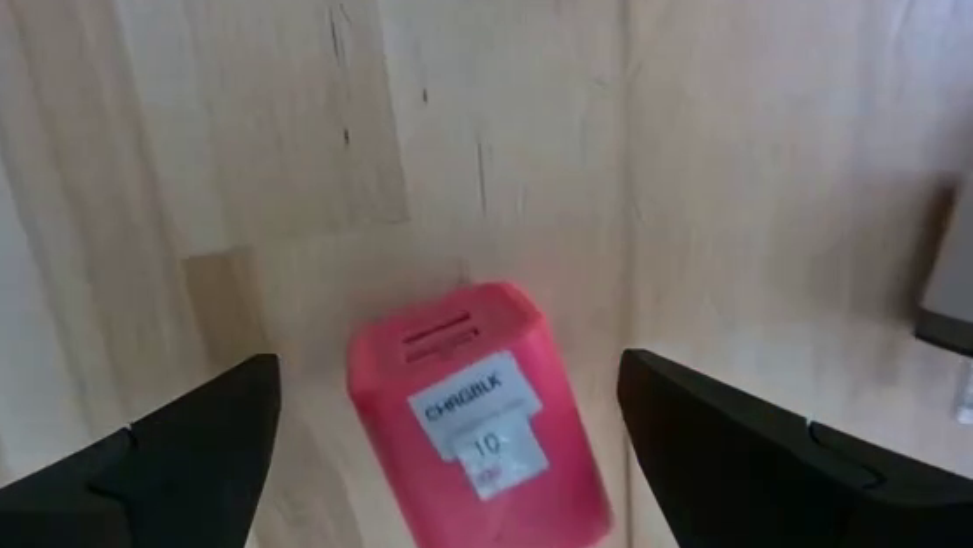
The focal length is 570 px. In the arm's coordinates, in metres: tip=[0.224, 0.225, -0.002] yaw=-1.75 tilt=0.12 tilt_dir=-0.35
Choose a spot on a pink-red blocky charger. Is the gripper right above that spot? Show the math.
Pink-red blocky charger: at (476, 435)
Spot straight below the gripper: (466, 384)
Gap right in the image ≈ -0.002 m
Gap up in the image ≈ 0.004 m
Image right, in the arm's axes = (cos(yaw), sin(yaw)) = (cos(-1.75), sin(-1.75)) = (-0.178, -0.984)
Image up, in the arm's axes = (-sin(yaw), cos(yaw)) = (0.984, -0.178)
Move = gap right × image right + gap up × image up = -0.002 × (-0.178, -0.984) + 0.004 × (0.984, -0.178) = (0.004, 0.001) m
New position = tip + move = (0.224, 0.225) + (0.004, 0.001) = (0.228, 0.226) m
Distance to move = √(0.004² + 0.001²) = 0.004 m
Lined up (within 0.02 m)? 0.004 < 0.02, so yes
